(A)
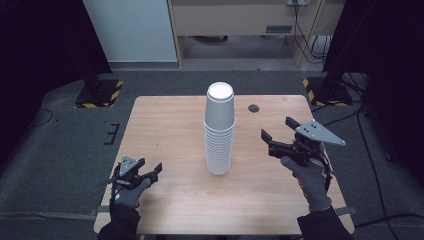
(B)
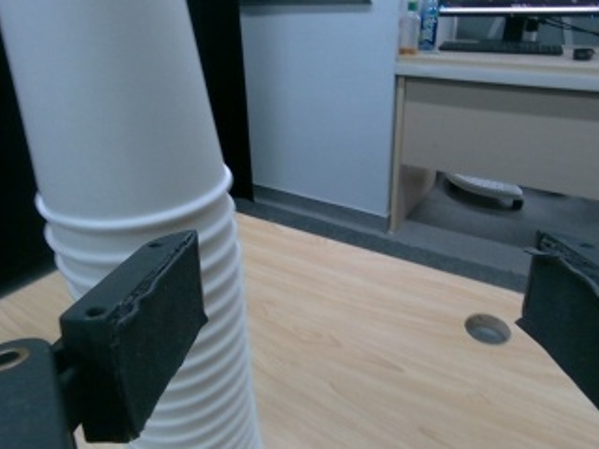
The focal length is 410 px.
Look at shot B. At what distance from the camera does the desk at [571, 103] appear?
121.1 centimeters
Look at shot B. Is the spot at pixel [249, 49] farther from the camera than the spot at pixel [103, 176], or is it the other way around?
The spot at pixel [249, 49]
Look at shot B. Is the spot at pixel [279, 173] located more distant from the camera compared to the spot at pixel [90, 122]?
Yes
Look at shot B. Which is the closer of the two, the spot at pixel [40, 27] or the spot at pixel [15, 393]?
The spot at pixel [15, 393]
